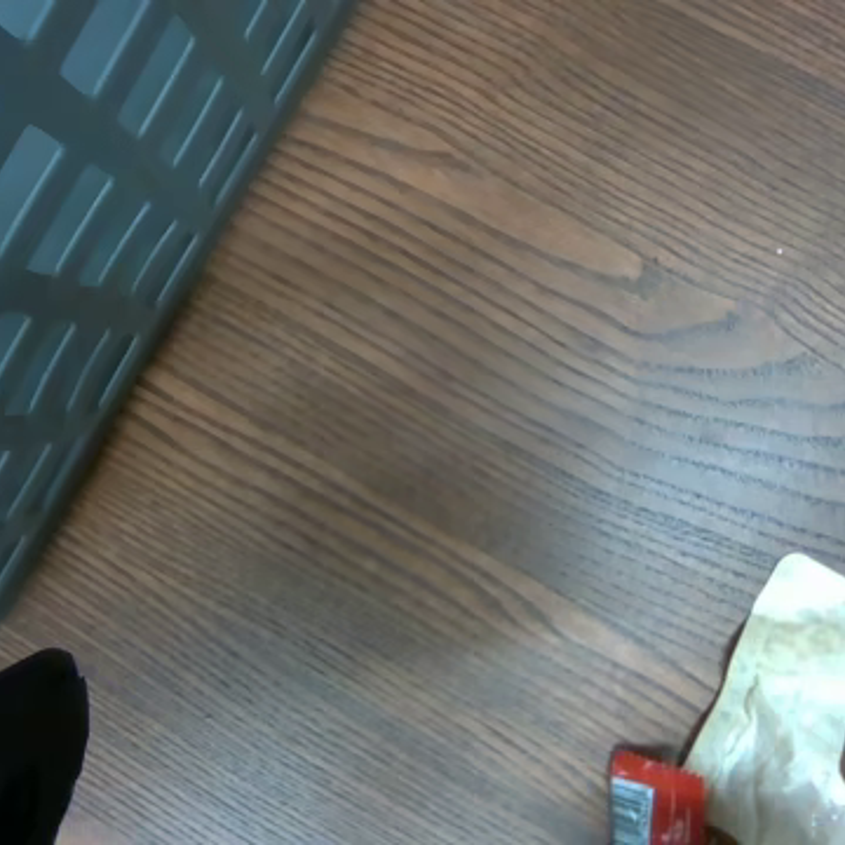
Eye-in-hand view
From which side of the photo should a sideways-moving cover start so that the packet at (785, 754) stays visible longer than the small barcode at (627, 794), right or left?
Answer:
left
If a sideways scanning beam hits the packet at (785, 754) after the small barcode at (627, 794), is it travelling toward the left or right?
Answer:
right
